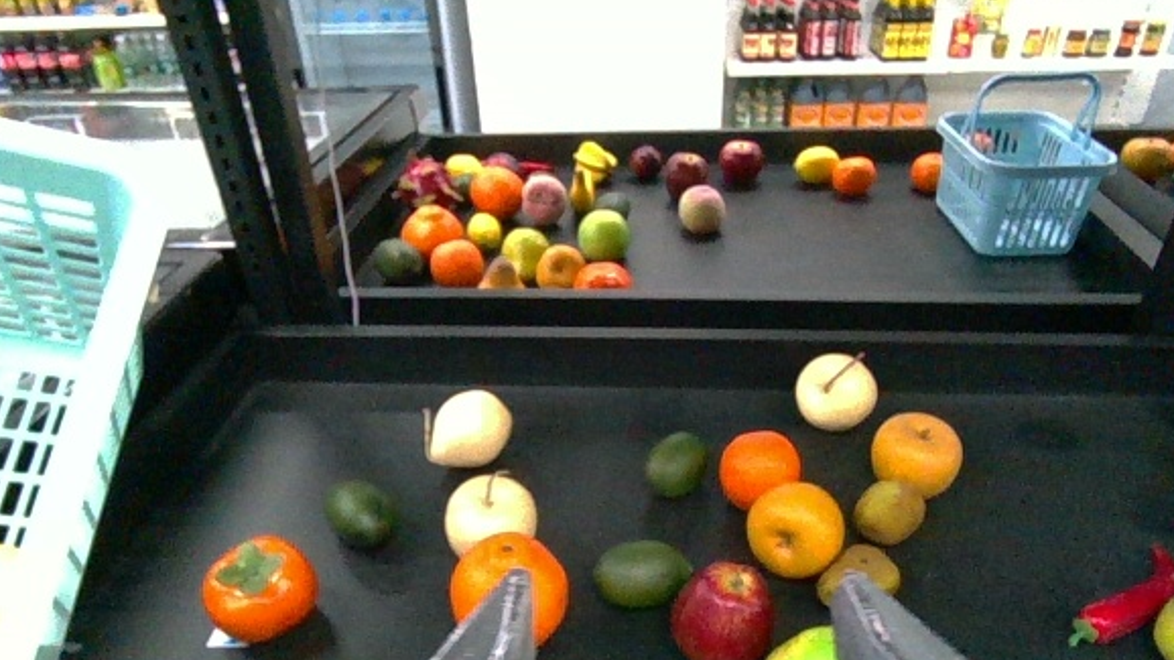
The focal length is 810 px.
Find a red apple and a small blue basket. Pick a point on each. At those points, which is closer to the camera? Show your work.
Red apple: at (724, 616), depth ≈ 61.2 cm
Small blue basket: at (1018, 185), depth ≈ 127.1 cm
Depths: 61.2 < 127.1
Closer to the camera: red apple
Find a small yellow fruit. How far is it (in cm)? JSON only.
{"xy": [815, 165], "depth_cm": 162.6}
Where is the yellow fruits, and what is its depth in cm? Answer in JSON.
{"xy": [917, 451], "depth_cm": 79.0}
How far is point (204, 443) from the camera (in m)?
0.91
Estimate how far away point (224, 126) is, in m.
0.85
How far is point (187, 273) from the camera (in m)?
0.94
